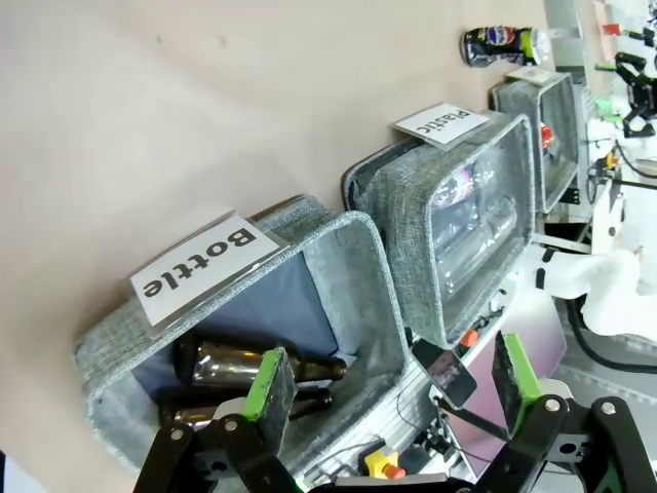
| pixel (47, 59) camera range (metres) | 0.20 |
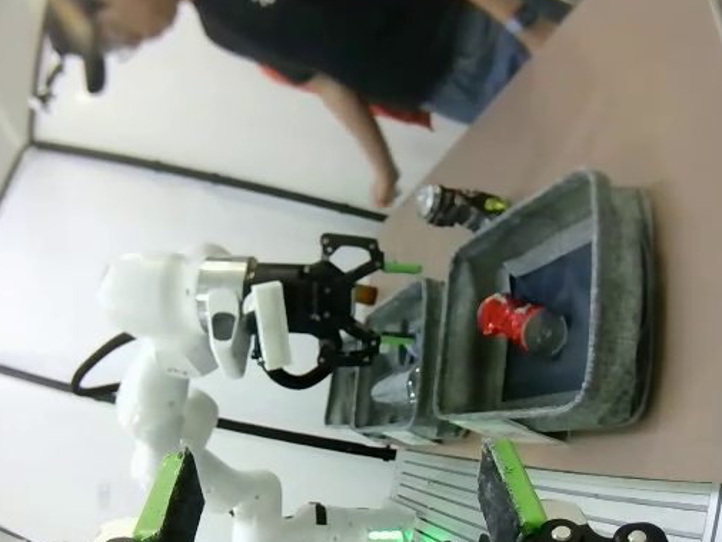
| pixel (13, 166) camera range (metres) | 1.67 |
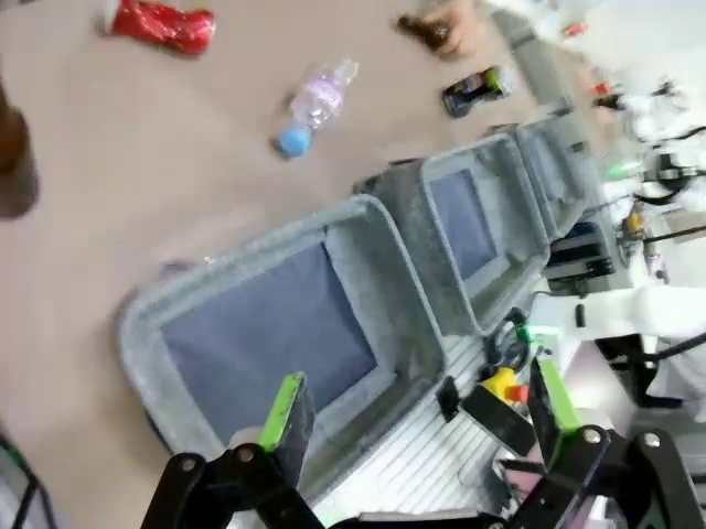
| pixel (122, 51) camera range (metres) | 0.34 |
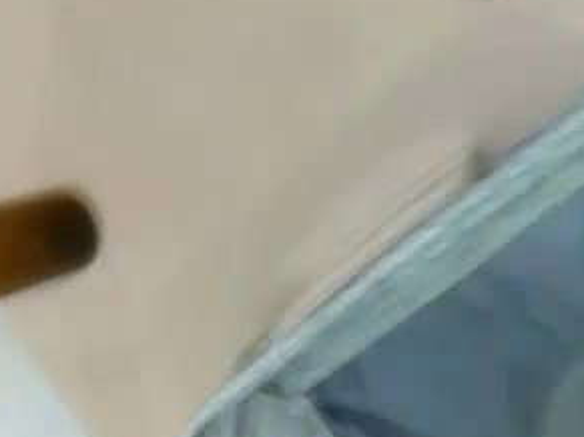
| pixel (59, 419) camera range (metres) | 1.09 |
